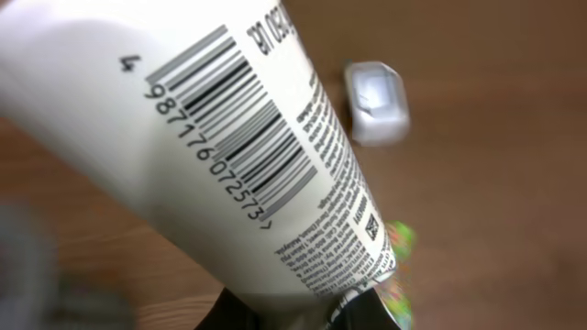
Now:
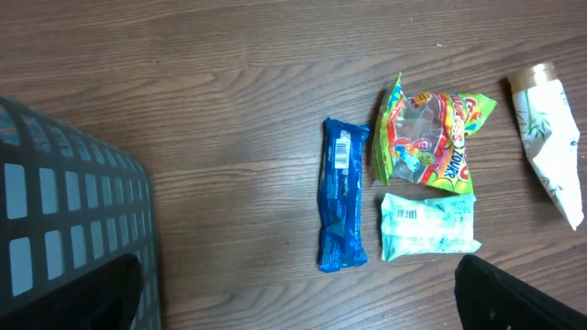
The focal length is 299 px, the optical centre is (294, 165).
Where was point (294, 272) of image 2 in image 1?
out of view
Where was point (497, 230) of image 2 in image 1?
out of view
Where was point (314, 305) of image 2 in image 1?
out of view
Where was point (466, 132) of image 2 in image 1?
[394, 256]
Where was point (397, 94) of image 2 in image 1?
hidden
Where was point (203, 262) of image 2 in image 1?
out of view
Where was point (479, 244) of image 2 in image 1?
out of view
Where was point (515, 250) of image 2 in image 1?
out of view
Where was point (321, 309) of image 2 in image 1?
out of view
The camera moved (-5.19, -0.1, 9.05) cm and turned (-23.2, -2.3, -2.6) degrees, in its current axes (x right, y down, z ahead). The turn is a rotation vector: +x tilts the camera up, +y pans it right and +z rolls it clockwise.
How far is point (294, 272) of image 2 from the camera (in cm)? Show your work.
In image 1: out of view, so can't triangulate
Estimated depth ≈ 37.9 cm
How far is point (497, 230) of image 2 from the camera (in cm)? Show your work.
In image 1: out of view, so can't triangulate
Estimated depth ≈ 39.8 cm
